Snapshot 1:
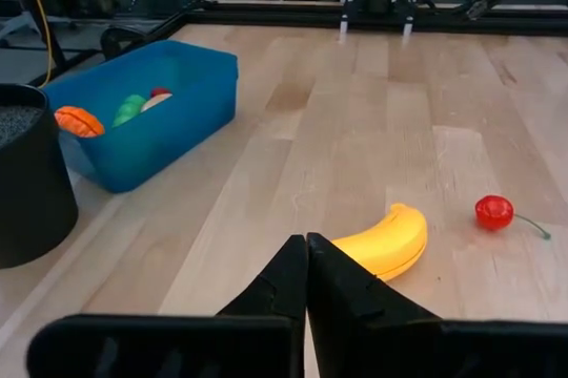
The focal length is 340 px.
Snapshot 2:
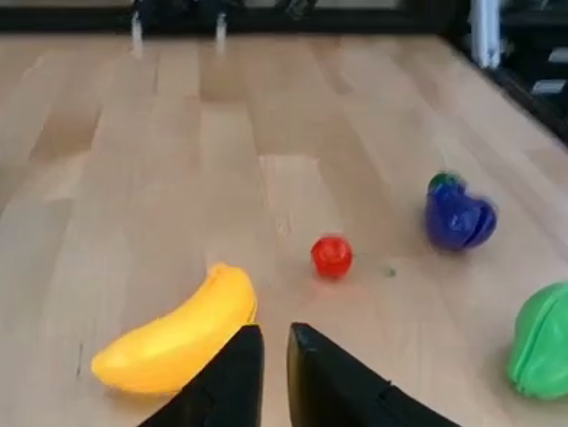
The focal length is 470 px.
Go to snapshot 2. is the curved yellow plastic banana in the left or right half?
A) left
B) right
A) left
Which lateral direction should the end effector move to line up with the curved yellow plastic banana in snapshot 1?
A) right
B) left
A) right
